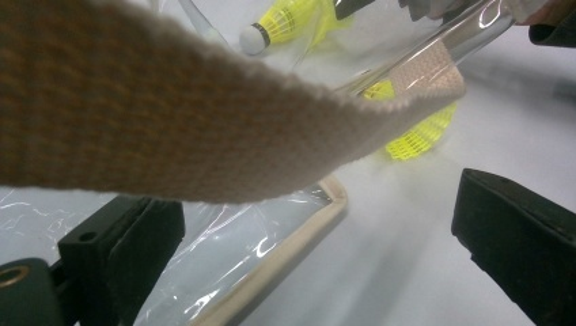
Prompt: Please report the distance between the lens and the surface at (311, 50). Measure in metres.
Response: 0.319

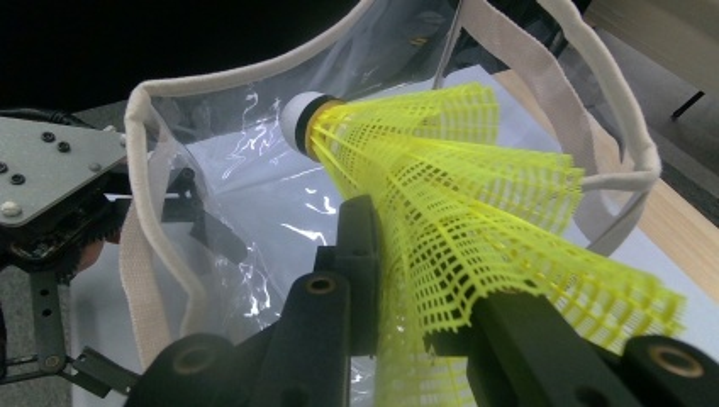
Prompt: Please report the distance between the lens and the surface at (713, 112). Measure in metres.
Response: 1.497

